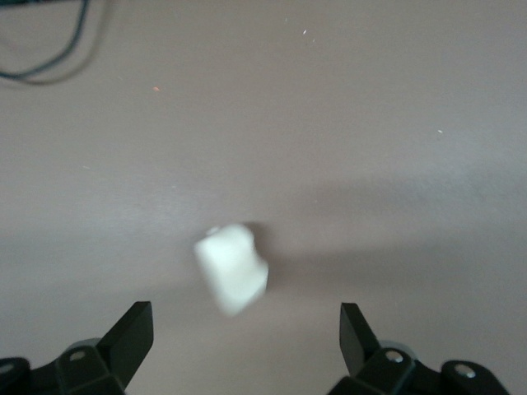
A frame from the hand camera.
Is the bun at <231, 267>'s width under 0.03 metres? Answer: No.
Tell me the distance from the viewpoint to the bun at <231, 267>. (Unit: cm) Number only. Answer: 31
